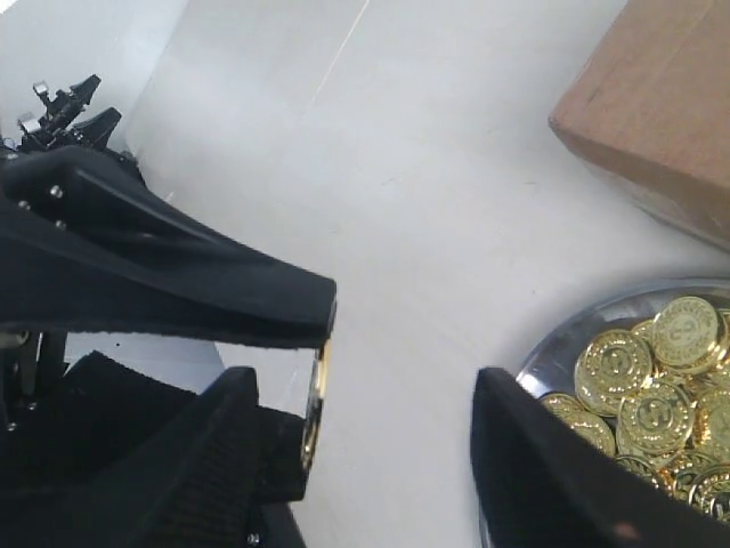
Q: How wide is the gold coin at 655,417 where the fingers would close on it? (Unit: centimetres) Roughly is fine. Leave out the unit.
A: 3
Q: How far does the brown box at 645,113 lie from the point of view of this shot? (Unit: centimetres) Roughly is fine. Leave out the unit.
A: 22
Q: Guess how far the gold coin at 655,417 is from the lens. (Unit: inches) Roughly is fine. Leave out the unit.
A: 10
